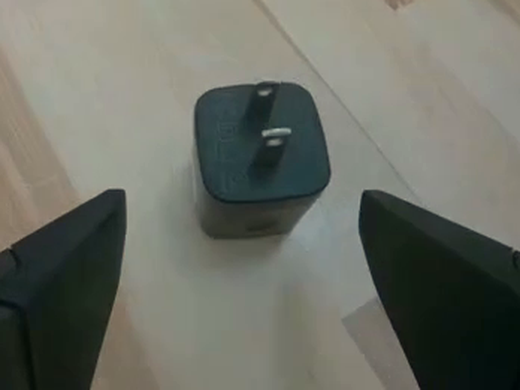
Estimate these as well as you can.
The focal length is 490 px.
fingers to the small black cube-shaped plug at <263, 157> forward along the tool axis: 0.8 centimetres.
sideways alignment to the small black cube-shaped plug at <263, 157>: 0.5 centimetres right.
